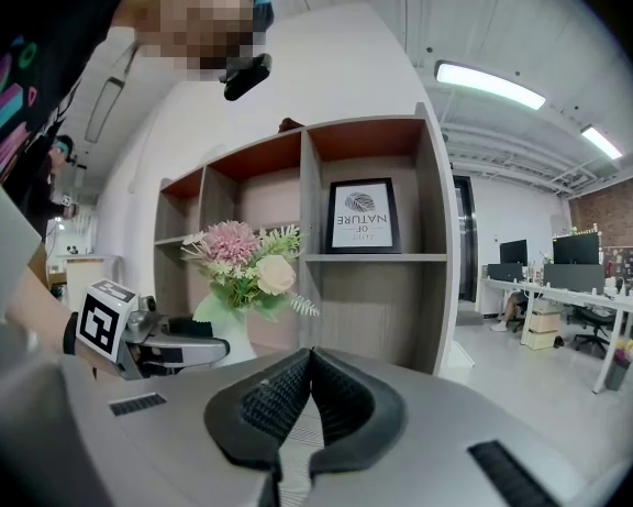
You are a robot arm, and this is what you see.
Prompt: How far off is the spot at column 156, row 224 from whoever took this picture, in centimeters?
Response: approx. 49.3 centimeters

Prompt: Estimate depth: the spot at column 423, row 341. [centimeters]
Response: approx. 31.2 centimeters

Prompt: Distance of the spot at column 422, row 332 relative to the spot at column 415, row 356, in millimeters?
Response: approx. 79 millimeters

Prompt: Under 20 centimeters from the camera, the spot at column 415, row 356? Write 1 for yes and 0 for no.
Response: 0

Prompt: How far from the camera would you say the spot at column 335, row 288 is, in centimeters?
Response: approx. 41.6 centimeters

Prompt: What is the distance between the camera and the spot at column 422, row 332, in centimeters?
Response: approx. 32.5 centimeters

